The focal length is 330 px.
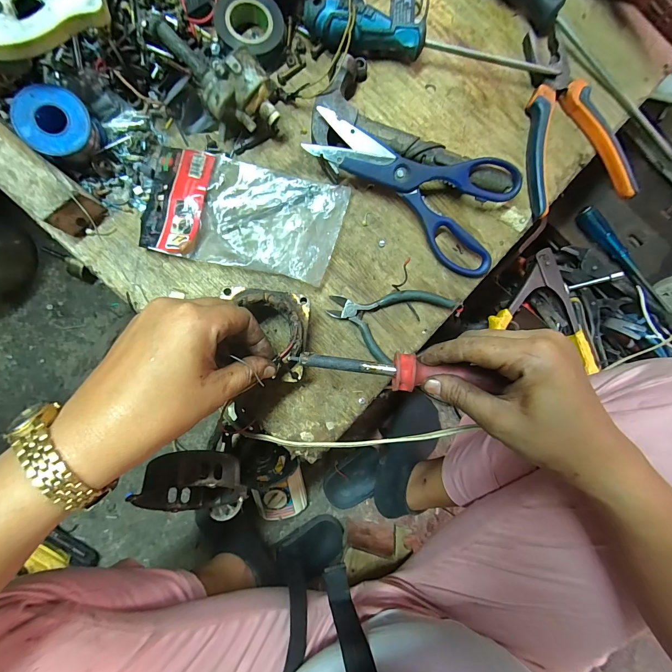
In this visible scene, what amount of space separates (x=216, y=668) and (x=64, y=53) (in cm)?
55.0

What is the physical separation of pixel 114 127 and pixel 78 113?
3.2 centimetres

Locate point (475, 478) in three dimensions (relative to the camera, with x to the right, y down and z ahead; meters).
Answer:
(0.164, 0.167, 0.386)

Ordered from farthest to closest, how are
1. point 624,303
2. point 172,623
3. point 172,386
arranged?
point 624,303
point 172,623
point 172,386

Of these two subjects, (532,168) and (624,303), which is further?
(624,303)

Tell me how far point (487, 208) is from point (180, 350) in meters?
0.312

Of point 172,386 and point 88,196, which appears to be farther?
point 88,196

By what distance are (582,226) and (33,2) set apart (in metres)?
0.736

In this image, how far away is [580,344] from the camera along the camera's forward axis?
1.742ft

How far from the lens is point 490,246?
0.329 meters

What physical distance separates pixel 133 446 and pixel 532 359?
223 mm

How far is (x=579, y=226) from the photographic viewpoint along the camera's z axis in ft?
1.901

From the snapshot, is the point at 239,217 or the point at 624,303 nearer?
the point at 239,217

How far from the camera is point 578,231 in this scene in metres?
0.583

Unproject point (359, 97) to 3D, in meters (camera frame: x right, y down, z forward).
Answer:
(0.023, -0.236, 0.324)

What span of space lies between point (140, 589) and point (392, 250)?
0.406 meters

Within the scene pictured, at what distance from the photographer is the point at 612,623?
271 millimetres

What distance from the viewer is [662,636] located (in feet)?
0.744

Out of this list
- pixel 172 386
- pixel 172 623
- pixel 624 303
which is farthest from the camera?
pixel 624 303

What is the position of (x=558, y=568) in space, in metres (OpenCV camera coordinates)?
(0.189, 0.198, 0.279)

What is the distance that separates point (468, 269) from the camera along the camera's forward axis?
0.323 meters

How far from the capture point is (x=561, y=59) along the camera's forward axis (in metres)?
0.327

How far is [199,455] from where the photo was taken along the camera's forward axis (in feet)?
0.911
